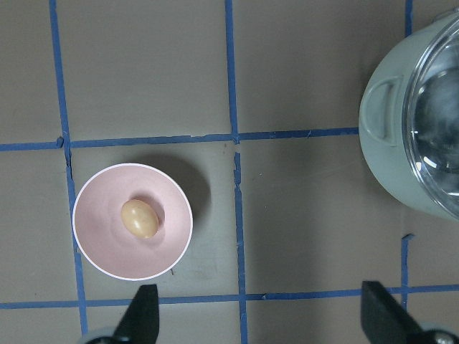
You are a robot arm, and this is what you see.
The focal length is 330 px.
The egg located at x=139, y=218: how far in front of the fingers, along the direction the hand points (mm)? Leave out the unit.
283
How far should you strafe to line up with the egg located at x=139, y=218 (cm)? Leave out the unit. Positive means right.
-13.8
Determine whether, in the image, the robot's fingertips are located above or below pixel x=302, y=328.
above
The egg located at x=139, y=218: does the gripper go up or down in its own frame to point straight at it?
down
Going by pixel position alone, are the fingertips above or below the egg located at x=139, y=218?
below
